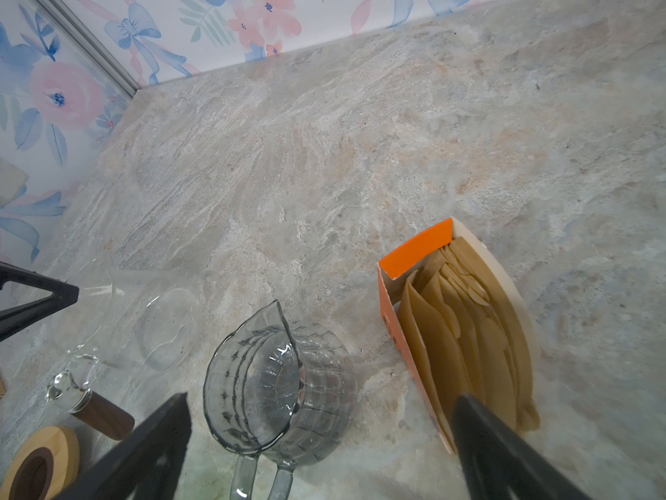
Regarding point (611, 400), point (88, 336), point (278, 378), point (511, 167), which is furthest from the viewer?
point (88, 336)

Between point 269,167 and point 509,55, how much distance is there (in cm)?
33.9

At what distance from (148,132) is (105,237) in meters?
0.23

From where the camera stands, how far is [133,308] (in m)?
0.38

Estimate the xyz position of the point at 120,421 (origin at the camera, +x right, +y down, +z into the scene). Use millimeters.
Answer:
(-206, 156, 263)

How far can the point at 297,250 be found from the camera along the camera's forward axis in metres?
0.34

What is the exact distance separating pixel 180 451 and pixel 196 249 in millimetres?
344

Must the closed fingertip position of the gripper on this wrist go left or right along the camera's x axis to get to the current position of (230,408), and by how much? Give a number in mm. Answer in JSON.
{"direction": "left", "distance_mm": 75}

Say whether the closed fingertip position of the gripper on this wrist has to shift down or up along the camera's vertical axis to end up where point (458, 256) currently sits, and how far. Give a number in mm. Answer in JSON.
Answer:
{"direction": "up", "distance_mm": 46}

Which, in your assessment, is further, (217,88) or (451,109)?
(217,88)

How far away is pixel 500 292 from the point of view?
16.6 cm

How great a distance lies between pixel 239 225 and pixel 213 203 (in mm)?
70

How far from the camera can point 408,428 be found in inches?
9.14

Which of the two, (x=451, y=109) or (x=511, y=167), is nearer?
(x=511, y=167)

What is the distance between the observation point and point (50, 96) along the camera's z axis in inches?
22.69

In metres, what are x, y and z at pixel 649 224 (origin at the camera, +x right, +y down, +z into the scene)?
(0.260, -0.020, 0.243)

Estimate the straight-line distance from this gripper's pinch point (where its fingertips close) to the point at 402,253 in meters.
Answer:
0.10

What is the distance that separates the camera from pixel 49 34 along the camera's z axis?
22.43 inches

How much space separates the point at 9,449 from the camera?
1.142 ft

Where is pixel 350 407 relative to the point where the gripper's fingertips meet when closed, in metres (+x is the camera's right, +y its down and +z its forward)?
(0.019, 0.072, 0.139)

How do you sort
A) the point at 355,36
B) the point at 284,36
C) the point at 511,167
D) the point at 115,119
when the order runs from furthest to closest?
the point at 115,119
the point at 284,36
the point at 355,36
the point at 511,167

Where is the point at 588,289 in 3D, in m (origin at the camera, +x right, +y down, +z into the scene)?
(0.207, 0.030, 0.236)

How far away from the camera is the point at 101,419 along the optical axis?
0.812ft

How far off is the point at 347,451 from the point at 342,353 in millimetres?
74

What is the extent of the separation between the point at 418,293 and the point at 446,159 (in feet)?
0.66

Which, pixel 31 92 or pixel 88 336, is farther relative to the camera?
pixel 31 92

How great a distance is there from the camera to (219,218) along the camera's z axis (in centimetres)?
40.0
